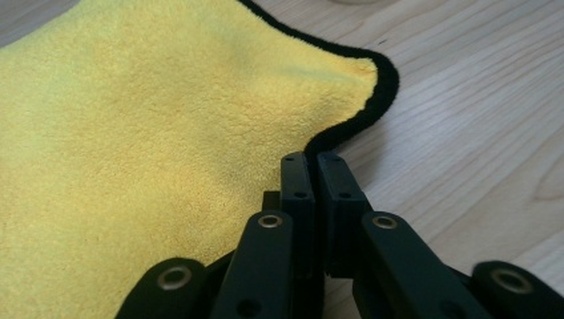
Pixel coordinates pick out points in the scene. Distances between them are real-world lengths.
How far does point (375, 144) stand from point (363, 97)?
28 mm

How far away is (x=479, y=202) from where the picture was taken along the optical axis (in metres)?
0.115

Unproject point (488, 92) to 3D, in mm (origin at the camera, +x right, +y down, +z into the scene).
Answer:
(100, -33, 138)

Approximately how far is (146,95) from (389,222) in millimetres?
130

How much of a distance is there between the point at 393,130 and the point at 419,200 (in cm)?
3.6

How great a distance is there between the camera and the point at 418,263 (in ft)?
0.182

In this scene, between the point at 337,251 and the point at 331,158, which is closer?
the point at 337,251

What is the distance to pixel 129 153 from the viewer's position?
13.4 cm

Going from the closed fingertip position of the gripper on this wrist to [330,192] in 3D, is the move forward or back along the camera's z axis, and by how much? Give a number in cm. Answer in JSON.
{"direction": "back", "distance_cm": 3.5}

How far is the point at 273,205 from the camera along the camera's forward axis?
0.085 m

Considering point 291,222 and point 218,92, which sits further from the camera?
point 218,92

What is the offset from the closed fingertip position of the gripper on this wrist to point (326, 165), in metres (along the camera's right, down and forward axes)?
(0.005, -0.006, -0.019)

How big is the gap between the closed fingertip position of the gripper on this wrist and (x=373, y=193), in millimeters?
33

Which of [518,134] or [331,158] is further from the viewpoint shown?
[518,134]

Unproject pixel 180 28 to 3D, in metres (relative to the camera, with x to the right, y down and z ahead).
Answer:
(-0.056, -0.072, 0.157)

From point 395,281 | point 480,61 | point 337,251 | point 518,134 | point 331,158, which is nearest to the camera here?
point 395,281

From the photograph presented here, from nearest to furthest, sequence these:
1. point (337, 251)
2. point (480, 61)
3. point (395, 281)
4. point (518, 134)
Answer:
1. point (395, 281)
2. point (337, 251)
3. point (518, 134)
4. point (480, 61)

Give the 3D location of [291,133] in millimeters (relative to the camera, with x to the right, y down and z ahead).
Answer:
(4, -10, 114)

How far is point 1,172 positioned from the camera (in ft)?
0.481

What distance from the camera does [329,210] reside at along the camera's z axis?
77mm

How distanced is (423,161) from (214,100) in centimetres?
9.8

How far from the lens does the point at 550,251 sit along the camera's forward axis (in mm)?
103

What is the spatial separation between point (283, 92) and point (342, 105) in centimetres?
2.5

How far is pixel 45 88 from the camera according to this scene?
0.539 feet

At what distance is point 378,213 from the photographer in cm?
7.4

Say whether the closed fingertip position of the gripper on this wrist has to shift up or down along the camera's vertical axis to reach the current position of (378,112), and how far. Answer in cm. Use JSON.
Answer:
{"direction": "up", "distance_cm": 2.6}

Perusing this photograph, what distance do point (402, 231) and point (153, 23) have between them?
16.5 cm
